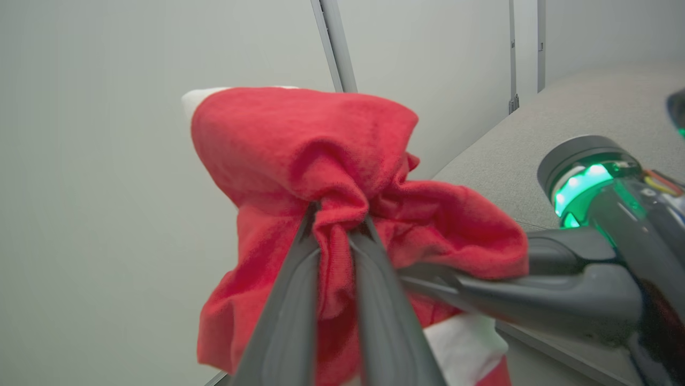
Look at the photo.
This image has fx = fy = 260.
Guess how far point x=577, y=39 is from the lens. about 109.4 cm
What's the range from the camera to point x=631, y=203? about 8.9 cm
At what distance from the camera does point x=591, y=97 appear? about 65.6 cm
Please give distance of point x=100, y=42 from point x=442, y=100. about 98.7 cm
What distance is point x=57, y=264 from the camera at? about 40.1 cm
